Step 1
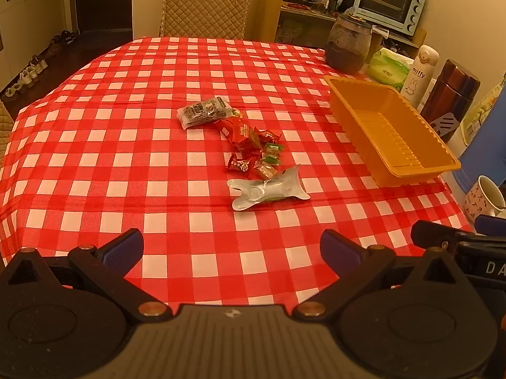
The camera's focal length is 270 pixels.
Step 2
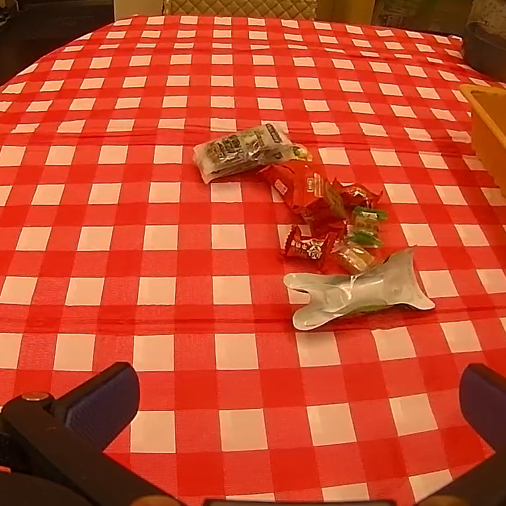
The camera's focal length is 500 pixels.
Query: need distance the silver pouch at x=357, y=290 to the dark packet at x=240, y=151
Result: 17.6 cm
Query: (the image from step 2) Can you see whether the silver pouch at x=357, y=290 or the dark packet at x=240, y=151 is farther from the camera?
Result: the dark packet
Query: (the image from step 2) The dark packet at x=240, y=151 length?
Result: 8.8 cm
